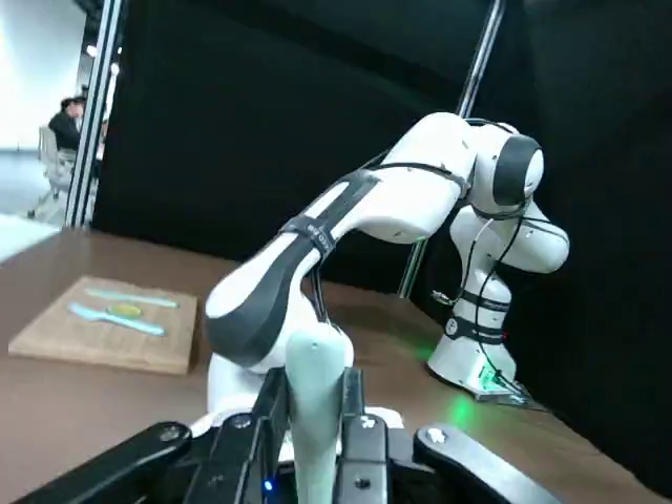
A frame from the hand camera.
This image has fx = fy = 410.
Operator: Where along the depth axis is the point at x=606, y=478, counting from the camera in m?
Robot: 0.686 m.
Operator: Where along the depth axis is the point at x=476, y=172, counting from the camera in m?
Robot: 0.592 m.
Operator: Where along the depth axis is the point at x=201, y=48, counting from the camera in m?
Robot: 1.183 m.
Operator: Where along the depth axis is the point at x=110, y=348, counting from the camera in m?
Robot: 0.620 m.
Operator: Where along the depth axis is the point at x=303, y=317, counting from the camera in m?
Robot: 0.411 m.
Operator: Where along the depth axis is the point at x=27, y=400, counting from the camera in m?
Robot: 0.485 m.
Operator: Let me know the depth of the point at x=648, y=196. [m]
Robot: 0.814 m.
